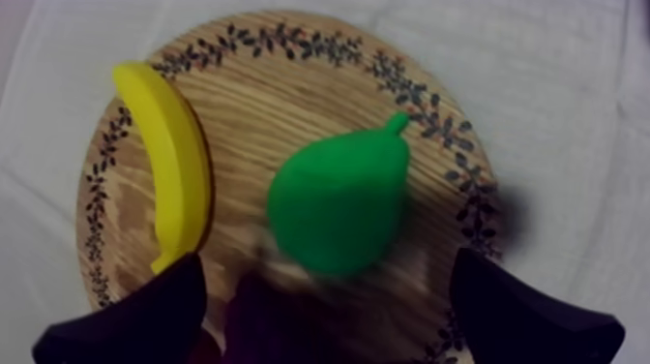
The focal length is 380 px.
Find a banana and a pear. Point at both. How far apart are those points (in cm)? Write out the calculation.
Banana: at (161, 112), depth: about 21.7 cm
Pear: at (337, 191), depth: about 18.3 cm
Difference across the image: about 12.0 cm
Depth difference = 21.7 - 18.3 = 3.4 cm
Distance = sqrt(difference across the image^2 + depth difference^2) = sqrt(12.0^2 + 3.4^2) = 12.5 cm
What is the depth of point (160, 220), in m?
0.227
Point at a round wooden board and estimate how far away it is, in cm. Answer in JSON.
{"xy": [289, 79], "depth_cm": 23.8}
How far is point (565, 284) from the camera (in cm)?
20.3
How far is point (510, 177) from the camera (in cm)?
21.4
